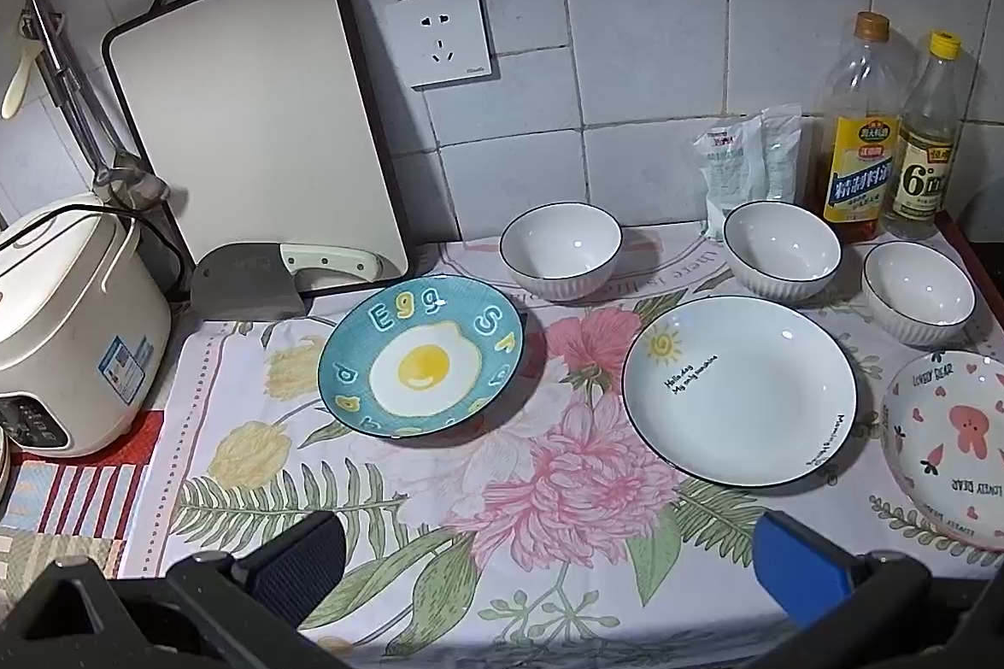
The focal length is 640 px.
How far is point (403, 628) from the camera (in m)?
0.457
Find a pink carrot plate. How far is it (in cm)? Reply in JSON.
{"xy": [975, 444], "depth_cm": 46.9}
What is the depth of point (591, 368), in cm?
58.5
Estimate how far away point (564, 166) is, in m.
0.654
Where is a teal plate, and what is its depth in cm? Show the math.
Pixel: (419, 355)
Endpoints: (321, 394), (519, 318)
Apparent span = √((519 - 321)² + (394 - 318)²) = 212 px
Real span ≈ 20.0 cm
Distance = focal length · real span / apparent span = 640 · 20.0 / 212 = 60.4 cm
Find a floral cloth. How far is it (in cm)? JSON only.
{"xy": [525, 548], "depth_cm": 48.6}
